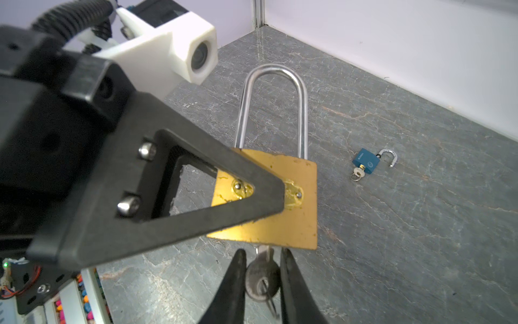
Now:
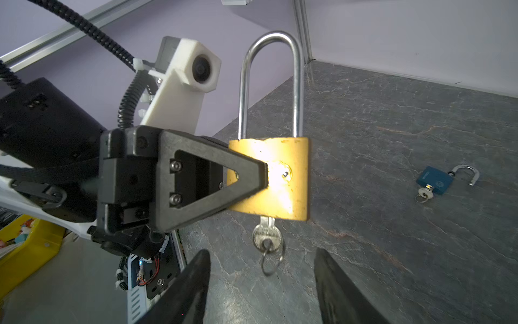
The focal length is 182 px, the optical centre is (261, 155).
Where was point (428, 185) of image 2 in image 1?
[361, 165]
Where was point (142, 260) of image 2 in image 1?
[9, 261]
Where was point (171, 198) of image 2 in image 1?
moved
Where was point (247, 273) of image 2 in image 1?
[180, 262]
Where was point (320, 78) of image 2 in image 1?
[272, 46]
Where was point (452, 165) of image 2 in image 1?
[379, 149]
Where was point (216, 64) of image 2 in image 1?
moved
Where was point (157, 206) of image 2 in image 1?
moved
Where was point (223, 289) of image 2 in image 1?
[146, 284]
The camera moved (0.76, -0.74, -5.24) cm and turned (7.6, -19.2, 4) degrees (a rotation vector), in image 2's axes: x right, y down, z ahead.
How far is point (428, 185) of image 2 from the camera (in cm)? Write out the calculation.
In image 1: (361, 165)
Lens distortion: small
Corrected for the turn = (361, 165) rotated by (-7.6, 19.2, -4) degrees = (468, 185)
Disparity in x = 468 - 428 = 40 px
Pixels from centre = 468 - 261 = 207 px
Depth = (focal length * move right - pixels from centre * move ahead) / disparity = (182 * 0.76 - 207 * (-5.24)) / 40 = (138.32 - (-1084.68)) / 40 = 1223 / 40 = 30.6 cm
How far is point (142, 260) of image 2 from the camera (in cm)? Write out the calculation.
In image 1: (9, 261)
Lens distortion: small, but non-square pixels can throw off triangulation
Depth ≈ 41.3 cm
